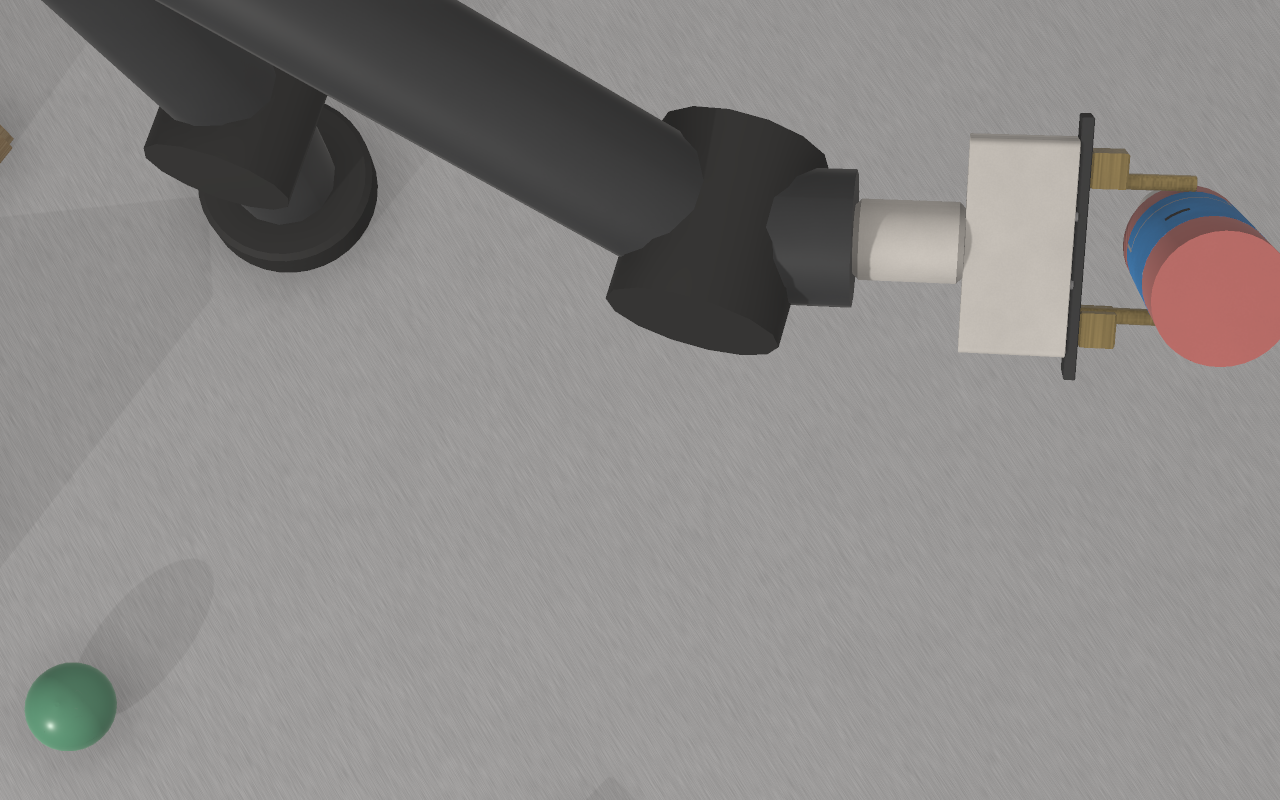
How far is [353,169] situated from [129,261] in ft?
0.57

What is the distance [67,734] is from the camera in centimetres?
109.5

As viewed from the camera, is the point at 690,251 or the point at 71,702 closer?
the point at 690,251

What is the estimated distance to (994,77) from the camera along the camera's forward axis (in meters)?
1.25

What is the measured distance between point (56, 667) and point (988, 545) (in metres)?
0.62

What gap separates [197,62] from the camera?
959mm

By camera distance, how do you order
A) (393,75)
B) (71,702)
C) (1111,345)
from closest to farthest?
(393,75)
(1111,345)
(71,702)

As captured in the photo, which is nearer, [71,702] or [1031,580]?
[71,702]

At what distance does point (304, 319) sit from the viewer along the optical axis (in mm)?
1206

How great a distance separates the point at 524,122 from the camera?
0.82 meters

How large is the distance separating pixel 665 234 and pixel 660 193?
21 millimetres

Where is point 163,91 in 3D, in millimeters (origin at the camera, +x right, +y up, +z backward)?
(-268, 173, -974)

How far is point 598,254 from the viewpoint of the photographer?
121.8 centimetres

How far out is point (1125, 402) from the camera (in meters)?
1.20

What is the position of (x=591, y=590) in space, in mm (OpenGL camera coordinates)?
(-33, -128, -1167)

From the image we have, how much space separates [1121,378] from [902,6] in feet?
1.02

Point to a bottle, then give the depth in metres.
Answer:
(1204, 276), 0.746 metres

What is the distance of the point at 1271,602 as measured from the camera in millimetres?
1168
